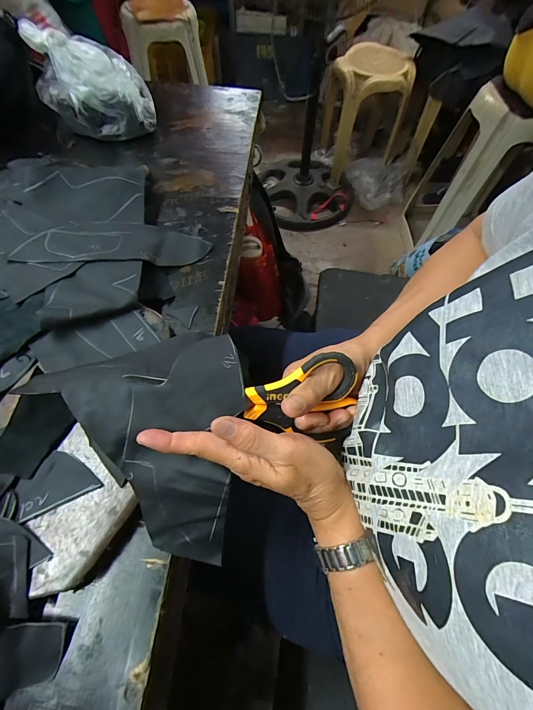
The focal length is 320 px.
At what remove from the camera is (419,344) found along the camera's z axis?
21.8cm

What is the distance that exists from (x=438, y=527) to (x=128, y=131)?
0.63m

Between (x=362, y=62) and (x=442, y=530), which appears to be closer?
(x=442, y=530)

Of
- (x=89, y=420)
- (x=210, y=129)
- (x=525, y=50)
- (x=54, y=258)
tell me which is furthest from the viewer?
(x=525, y=50)

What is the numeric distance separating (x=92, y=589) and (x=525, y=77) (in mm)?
1349

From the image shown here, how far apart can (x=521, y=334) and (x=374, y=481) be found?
121 millimetres

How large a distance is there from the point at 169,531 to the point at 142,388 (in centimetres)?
12.0

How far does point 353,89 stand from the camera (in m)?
1.22

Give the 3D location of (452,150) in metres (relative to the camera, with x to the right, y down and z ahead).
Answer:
(0.893, -0.981, 1.532)

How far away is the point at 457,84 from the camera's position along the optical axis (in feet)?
3.76

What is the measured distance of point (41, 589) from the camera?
0.23m

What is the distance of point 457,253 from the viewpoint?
33.3 centimetres

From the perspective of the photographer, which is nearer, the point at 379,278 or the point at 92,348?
the point at 92,348

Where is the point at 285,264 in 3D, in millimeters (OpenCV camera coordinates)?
(52, -252, 886)

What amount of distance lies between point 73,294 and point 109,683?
1.076 ft

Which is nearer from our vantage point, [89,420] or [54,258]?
[89,420]

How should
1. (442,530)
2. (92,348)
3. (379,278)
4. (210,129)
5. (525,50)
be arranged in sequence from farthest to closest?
(525,50), (379,278), (210,129), (92,348), (442,530)

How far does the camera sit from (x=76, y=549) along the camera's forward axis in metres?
0.24

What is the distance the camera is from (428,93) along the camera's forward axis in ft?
3.93

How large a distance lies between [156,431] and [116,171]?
0.37 metres

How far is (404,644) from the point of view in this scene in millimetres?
213

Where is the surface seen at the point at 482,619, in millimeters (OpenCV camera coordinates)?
(93, 114, 137)

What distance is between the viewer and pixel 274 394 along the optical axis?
0.27 m
